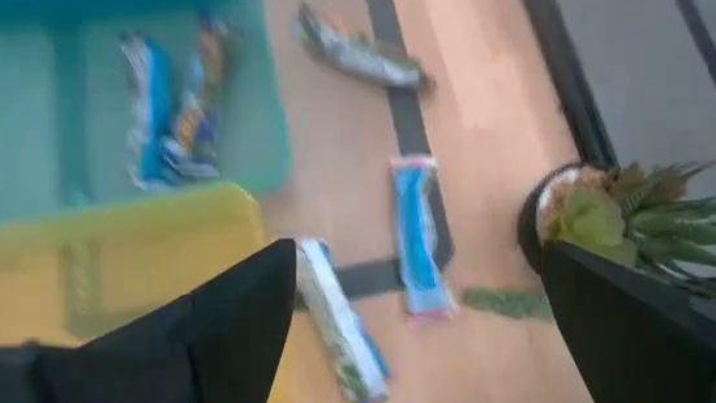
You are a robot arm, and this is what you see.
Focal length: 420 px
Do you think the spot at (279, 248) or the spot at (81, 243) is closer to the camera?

The spot at (279, 248).

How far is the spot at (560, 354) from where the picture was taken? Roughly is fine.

~336 millimeters.

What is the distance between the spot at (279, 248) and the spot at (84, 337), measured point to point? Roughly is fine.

~289 millimeters.

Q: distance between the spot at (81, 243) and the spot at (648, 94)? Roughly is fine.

~1738 millimeters.

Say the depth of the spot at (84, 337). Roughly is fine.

~309 millimeters.

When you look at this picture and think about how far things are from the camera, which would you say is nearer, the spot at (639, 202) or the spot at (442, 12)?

The spot at (639, 202).

